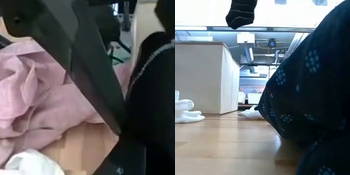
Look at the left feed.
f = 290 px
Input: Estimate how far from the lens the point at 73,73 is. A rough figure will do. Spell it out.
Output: twelve centimetres
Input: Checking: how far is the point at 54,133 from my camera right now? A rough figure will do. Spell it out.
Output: fifty-three centimetres
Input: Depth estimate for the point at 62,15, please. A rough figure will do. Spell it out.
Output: ten centimetres
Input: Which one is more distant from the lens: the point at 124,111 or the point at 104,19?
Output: the point at 104,19
